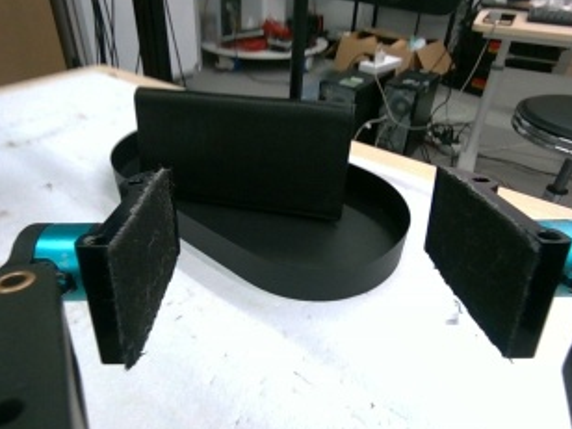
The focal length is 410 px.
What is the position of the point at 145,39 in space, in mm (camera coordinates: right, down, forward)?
(-487, -606, 1380)

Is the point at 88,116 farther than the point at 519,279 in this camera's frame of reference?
Yes

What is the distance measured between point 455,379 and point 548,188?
1.015 metres

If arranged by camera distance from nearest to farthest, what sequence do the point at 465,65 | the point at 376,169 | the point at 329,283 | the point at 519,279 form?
the point at 519,279 → the point at 329,283 → the point at 376,169 → the point at 465,65

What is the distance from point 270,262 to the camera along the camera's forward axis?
0.877 feet

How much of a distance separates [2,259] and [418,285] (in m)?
0.312

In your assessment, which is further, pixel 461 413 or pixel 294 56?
pixel 294 56

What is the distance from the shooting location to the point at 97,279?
0.072 meters

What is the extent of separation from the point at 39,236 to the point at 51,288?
0.024 metres

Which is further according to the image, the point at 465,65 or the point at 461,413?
the point at 465,65

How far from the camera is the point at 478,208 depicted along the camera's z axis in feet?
0.296

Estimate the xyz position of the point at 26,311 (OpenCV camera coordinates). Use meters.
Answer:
(-0.040, 0.015, 0.060)

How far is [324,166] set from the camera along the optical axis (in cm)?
33.5

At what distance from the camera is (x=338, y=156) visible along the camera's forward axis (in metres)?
0.330

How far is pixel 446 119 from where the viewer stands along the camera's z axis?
2.192 metres

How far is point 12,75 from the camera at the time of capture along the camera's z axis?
1.665 m

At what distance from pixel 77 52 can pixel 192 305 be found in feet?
6.573

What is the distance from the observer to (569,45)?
1117 millimetres

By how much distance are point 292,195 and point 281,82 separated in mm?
2486

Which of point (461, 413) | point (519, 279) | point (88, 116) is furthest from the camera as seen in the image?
point (88, 116)

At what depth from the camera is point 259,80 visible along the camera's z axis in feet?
8.922

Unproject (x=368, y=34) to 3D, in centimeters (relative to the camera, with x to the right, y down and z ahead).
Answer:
(55.7, -122.2, 275.6)

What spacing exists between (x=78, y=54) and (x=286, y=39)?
1.475m
